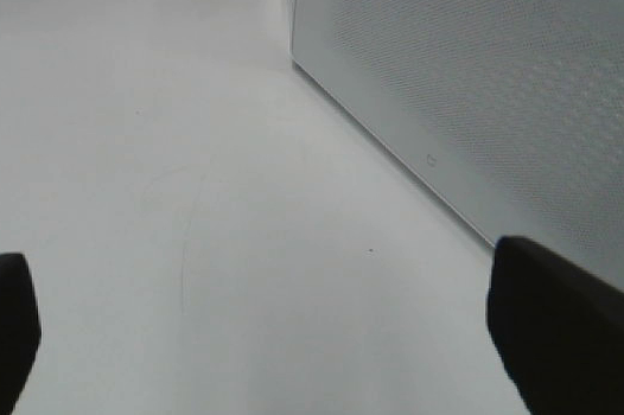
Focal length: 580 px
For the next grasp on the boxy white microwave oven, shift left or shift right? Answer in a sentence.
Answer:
Pretty sure it's right.
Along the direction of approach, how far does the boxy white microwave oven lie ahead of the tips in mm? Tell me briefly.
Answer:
Roughly 250 mm.
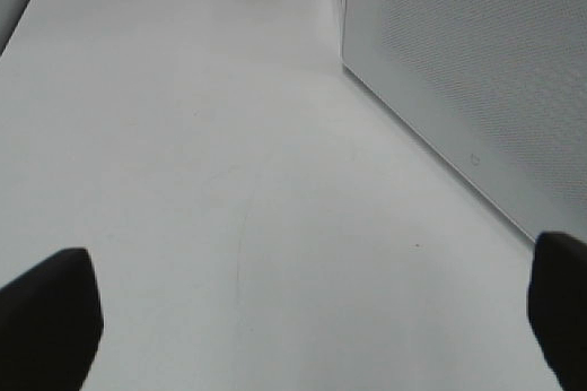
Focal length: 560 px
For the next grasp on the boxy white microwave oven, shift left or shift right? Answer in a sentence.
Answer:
Pretty sure it's right.
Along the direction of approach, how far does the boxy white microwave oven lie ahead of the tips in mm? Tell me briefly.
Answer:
Roughly 249 mm.
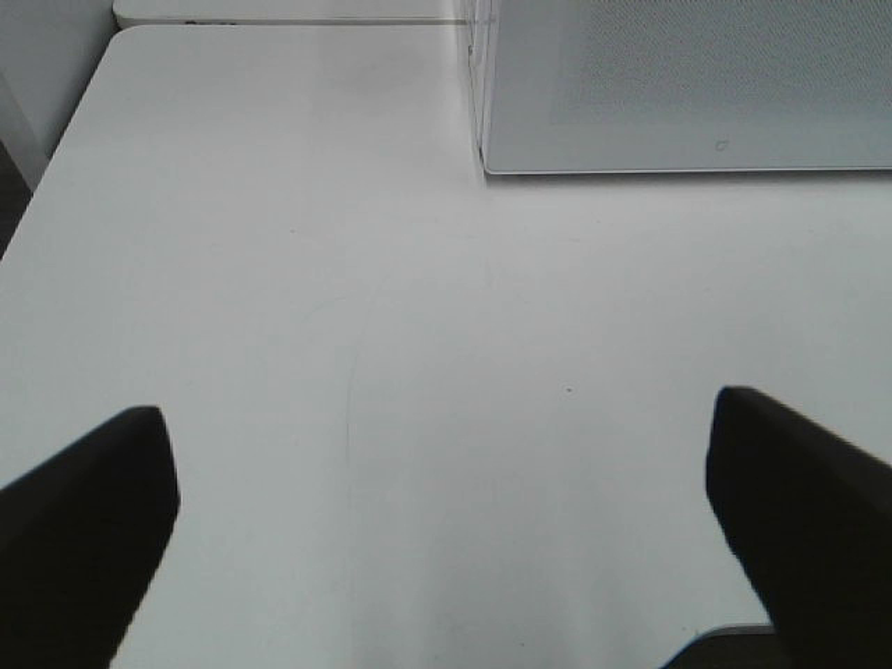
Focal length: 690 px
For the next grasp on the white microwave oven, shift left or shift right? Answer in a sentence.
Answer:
Pretty sure it's right.
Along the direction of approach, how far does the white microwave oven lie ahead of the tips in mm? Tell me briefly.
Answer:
Roughly 380 mm.
